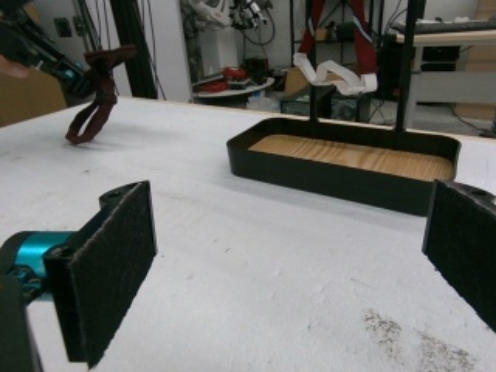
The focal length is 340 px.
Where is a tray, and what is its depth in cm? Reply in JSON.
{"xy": [349, 171], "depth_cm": 26.5}
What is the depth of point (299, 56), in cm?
33.0
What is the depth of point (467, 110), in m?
2.263
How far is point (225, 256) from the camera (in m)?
0.228
